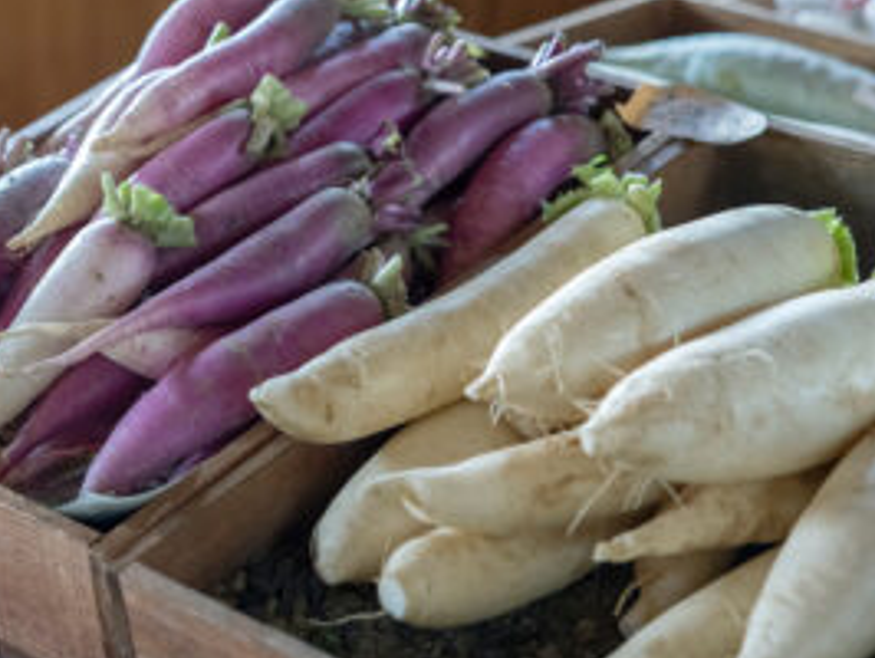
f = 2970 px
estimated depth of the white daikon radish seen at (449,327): 1.8 m
